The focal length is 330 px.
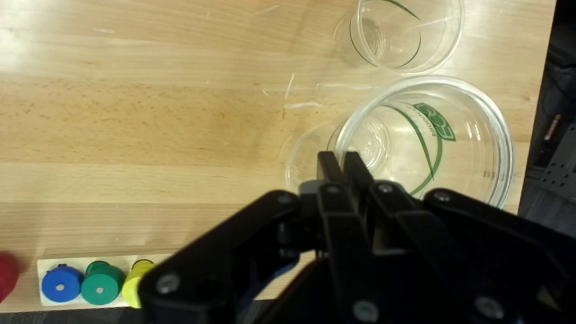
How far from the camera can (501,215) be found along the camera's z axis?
0.110 metres

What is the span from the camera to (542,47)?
410 mm

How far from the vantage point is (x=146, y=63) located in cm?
34.6

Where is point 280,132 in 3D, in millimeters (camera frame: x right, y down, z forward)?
(-10, -35, 374)

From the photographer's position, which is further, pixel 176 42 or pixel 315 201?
pixel 176 42

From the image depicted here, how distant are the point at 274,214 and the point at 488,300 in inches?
2.46

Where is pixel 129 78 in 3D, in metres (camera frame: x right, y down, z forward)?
(-0.167, -0.089, 0.345)

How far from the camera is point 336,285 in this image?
0.073 m

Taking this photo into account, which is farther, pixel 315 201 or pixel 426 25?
pixel 426 25

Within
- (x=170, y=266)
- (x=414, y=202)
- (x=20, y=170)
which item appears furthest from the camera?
(x=20, y=170)

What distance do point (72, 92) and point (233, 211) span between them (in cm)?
20.9

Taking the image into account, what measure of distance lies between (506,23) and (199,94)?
0.372 meters

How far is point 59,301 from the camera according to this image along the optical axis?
0.351 m

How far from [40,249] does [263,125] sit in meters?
0.274

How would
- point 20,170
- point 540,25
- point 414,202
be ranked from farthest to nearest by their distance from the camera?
1. point 540,25
2. point 20,170
3. point 414,202

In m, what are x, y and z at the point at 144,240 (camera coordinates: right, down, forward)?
(-0.162, 0.087, 0.372)

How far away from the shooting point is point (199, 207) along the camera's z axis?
1.230ft

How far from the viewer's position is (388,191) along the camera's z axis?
126mm

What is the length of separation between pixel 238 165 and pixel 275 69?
115 mm

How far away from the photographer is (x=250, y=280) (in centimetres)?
10.1

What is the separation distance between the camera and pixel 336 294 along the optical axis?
0.071 meters

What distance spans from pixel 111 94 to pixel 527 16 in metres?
0.487

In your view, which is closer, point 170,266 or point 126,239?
point 170,266
